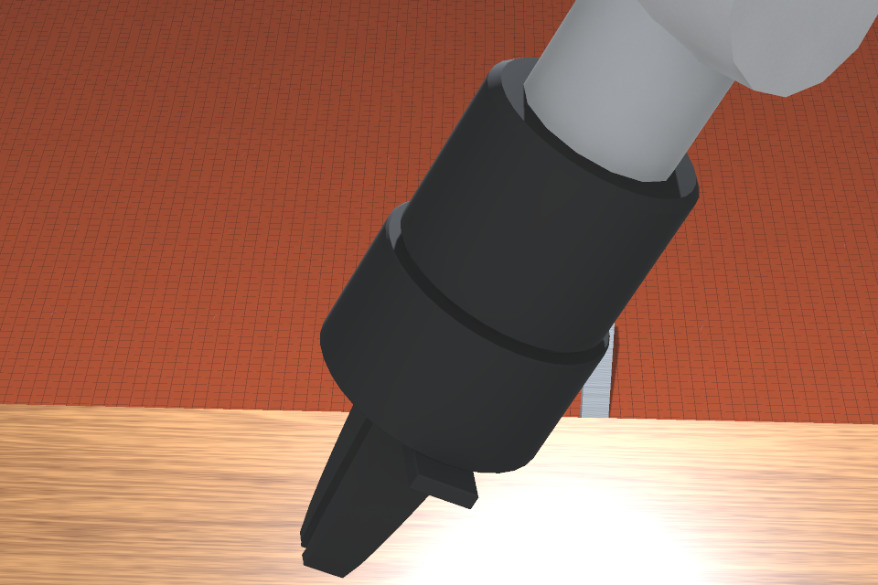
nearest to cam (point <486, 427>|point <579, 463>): point <486, 427>
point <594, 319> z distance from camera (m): 0.74
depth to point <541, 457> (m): 1.50
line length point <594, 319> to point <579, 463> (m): 0.76
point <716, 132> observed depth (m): 3.46
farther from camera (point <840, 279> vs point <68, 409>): point <840, 279>
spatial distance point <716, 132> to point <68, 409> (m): 2.05
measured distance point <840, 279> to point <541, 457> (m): 1.72
